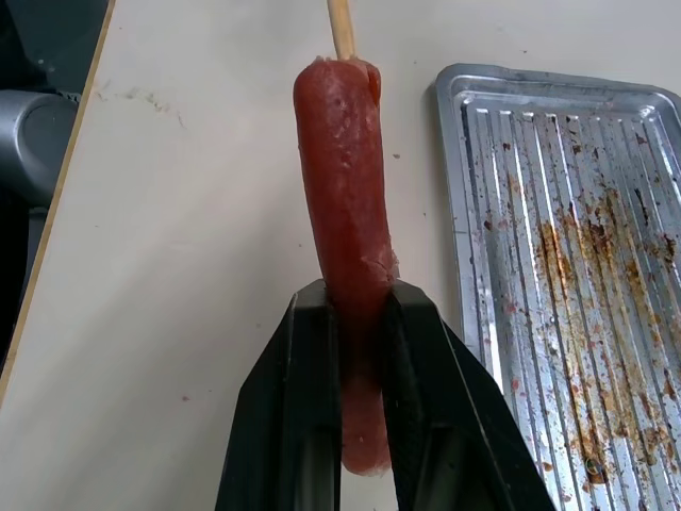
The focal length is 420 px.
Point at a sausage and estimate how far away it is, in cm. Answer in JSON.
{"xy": [336, 93], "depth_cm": 7.4}
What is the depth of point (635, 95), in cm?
22.1
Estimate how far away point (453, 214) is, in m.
0.188
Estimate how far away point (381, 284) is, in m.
0.082
